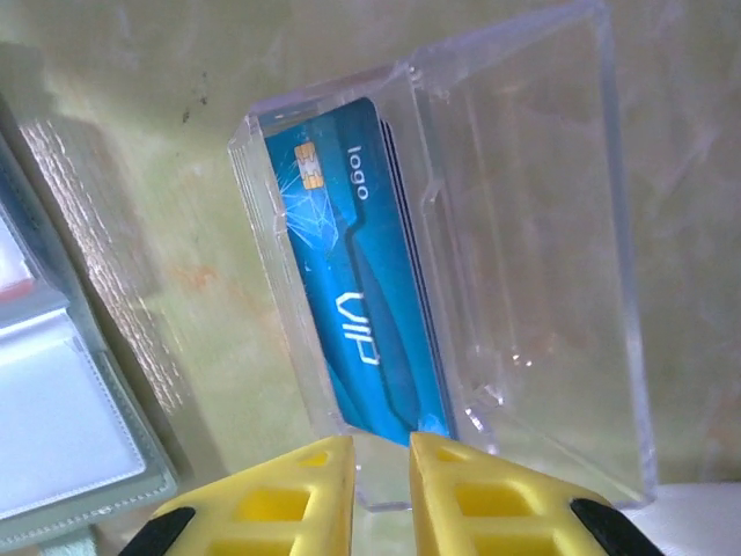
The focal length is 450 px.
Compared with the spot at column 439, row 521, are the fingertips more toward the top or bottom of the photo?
top
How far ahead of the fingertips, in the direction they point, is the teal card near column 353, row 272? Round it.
0.03 m
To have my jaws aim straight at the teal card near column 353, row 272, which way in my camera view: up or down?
up
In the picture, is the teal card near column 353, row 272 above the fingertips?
yes
